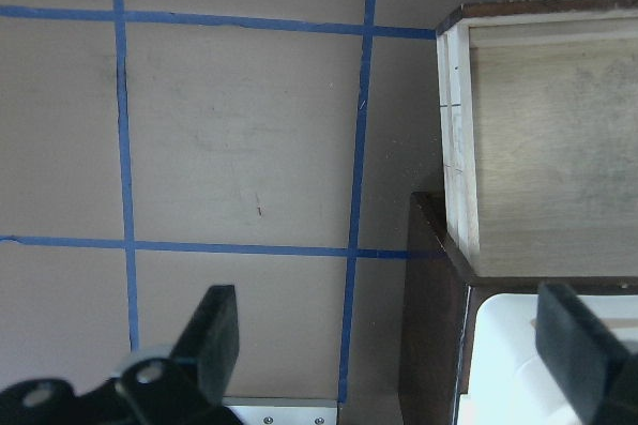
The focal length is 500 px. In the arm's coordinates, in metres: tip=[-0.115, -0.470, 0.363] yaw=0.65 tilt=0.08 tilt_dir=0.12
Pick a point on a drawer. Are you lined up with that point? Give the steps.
Drawer: pixel (459, 124)
Spot straight below the gripper: (346, 118)
Gap right in the image ~ 0.076 m
Gap up in the image ~ 0.018 m
Image right, in the arm's axes = (cos(yaw), sin(yaw)) = (cos(0.65), sin(0.65)) = (0.796, 0.605)
Image up, in the arm's axes = (-sin(yaw), cos(yaw)) = (-0.605, 0.796)
Move = gap right * image right + gap up * image up = 0.076 * (0.796, 0.605) + 0.018 * (-0.605, 0.796) = (0.050, 0.060) m
Goal = tip + move = (-0.115, -0.470) + (0.050, 0.060) = (-0.065, -0.410) m
Length of the move = sqrt(0.050**2 + 0.060**2) = 0.078 m
Lined up (within 0.02 m)? 0.078 >= 0.02, so no
